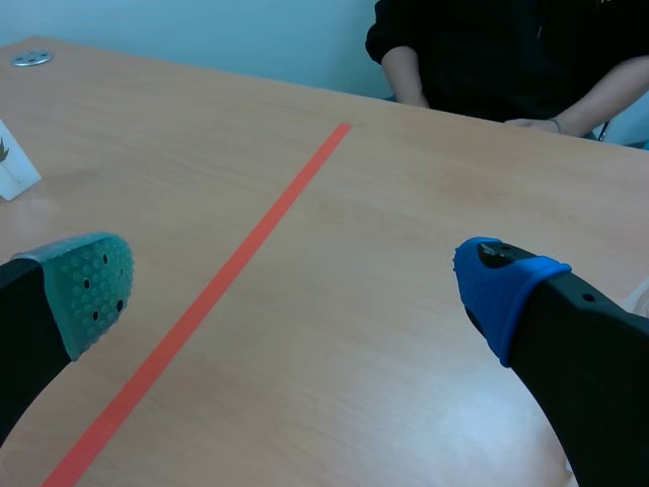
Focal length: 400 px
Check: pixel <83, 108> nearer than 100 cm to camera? Yes.
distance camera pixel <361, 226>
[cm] About 45.1 cm.
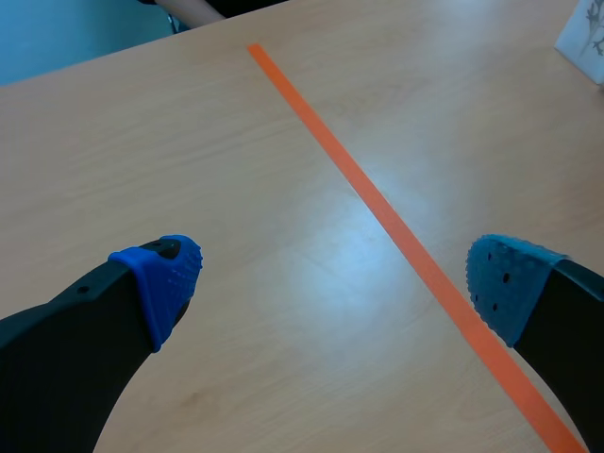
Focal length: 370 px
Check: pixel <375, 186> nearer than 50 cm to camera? Yes.
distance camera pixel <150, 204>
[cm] About 38.1 cm.
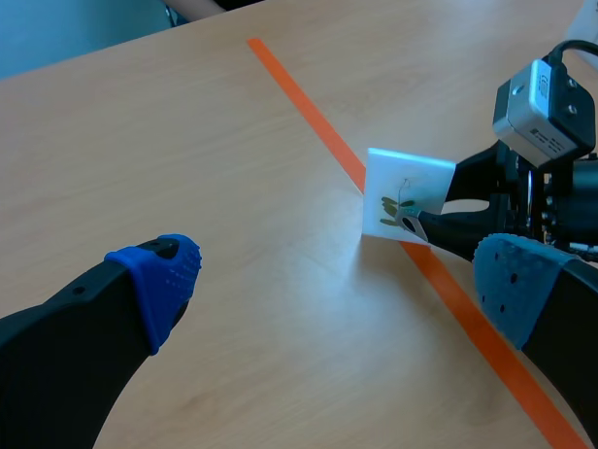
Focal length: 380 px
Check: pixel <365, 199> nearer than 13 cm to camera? No.
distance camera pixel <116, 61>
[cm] About 52.8 cm.
